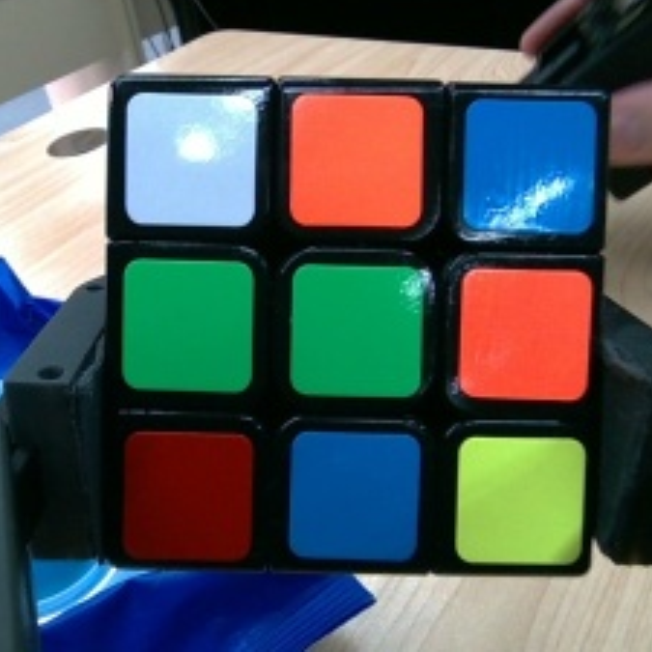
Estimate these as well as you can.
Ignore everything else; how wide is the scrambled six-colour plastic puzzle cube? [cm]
6.1 centimetres

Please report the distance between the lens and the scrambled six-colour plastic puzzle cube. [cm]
7.9 centimetres

